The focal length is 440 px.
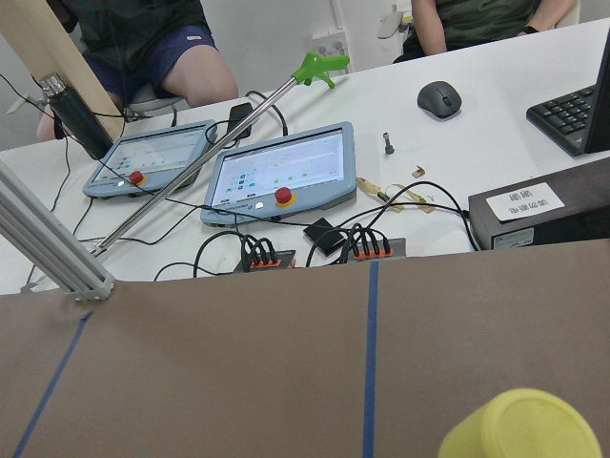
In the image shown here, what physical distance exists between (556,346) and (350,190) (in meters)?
0.416

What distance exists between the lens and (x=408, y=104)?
924 mm

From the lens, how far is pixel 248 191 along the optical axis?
0.830 meters

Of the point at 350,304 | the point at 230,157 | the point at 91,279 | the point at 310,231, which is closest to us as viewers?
the point at 350,304

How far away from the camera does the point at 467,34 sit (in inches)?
52.74

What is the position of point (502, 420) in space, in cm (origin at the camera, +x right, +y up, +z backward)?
(10.1, -9.9, -22.6)

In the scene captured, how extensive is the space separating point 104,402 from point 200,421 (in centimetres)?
13.3

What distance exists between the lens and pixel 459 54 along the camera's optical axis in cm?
100.2

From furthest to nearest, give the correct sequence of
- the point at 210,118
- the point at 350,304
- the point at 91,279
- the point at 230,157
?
the point at 210,118, the point at 230,157, the point at 91,279, the point at 350,304

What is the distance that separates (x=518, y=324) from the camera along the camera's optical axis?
1.393ft

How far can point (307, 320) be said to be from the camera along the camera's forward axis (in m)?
0.500

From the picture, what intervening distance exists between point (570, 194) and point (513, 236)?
0.305 feet

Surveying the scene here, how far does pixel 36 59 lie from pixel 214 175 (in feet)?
1.911

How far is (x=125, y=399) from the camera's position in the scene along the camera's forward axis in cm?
50.0

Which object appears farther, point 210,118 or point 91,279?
point 210,118

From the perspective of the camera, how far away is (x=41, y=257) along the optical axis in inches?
21.90

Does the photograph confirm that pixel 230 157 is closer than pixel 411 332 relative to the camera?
No

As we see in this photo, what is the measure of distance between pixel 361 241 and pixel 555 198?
260 mm

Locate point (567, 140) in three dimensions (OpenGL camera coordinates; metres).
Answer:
(0.413, 0.137, -0.694)

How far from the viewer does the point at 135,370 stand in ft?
1.717

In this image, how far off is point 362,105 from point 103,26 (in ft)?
2.910

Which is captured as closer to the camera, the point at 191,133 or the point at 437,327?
the point at 437,327

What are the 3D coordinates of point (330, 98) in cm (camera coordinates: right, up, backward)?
(5.7, 30.2, -103.4)
